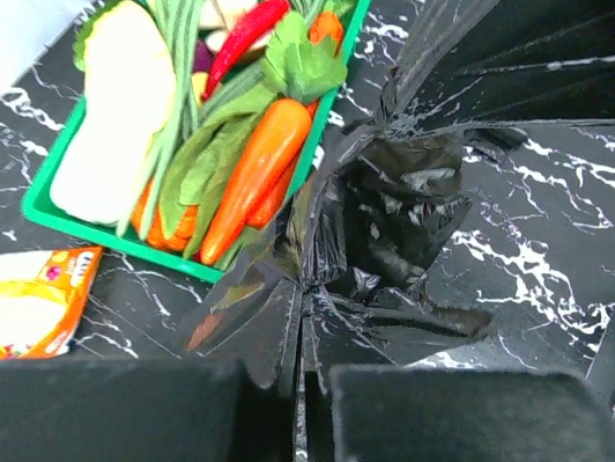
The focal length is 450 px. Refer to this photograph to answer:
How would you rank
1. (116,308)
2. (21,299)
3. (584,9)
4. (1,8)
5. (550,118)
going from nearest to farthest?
1. (584,9)
2. (550,118)
3. (21,299)
4. (116,308)
5. (1,8)

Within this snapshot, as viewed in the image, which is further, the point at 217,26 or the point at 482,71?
the point at 217,26

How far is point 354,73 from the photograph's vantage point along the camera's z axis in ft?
1.75

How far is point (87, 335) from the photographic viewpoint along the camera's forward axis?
0.44 meters

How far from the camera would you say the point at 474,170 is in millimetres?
493

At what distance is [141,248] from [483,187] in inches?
14.02

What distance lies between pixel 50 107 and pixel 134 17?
0.19 meters

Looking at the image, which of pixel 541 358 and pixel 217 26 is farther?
pixel 217 26

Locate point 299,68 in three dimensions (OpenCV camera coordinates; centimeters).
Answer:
(-0.8, -16.3, 45.0)

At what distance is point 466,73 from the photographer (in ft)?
0.39

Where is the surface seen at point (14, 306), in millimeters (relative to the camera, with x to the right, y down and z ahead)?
(-268, 69, 408)

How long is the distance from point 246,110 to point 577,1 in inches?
14.63

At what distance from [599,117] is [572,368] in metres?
0.40

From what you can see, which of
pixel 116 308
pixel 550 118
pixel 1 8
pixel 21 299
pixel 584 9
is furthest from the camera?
pixel 1 8

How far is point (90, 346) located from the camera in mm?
440

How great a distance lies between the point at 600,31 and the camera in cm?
10.1

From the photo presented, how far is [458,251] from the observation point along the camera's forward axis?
46.6 centimetres

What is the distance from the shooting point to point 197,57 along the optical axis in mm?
485

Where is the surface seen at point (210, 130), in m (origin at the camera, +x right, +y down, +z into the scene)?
(-0.090, -0.094, 0.419)

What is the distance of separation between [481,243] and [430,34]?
391 mm

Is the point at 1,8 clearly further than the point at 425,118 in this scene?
Yes

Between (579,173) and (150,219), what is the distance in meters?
0.45

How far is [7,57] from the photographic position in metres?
0.52
